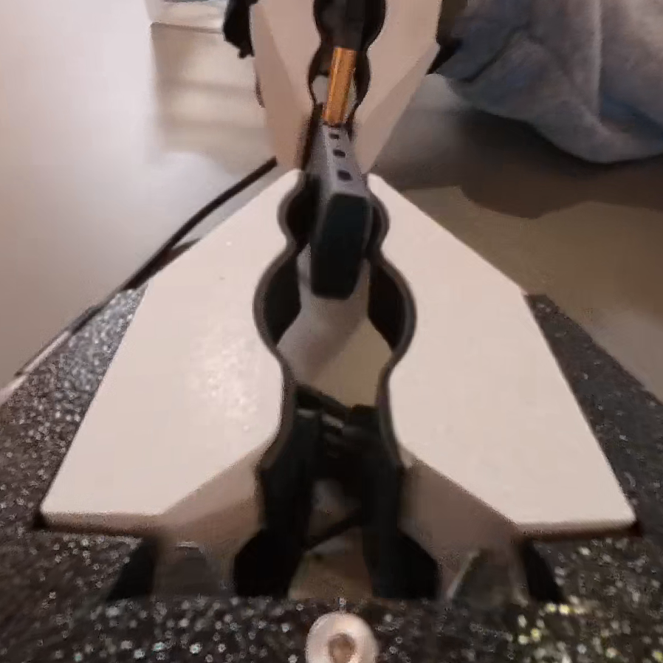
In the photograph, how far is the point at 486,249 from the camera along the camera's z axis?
0.276 meters

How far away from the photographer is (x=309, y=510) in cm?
20.0

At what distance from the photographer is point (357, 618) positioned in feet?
0.186

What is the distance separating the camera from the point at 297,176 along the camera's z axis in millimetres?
126

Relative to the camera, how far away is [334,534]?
197mm

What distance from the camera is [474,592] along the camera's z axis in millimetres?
62

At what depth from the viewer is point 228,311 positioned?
9.2cm

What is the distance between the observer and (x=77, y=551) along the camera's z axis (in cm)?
6.5
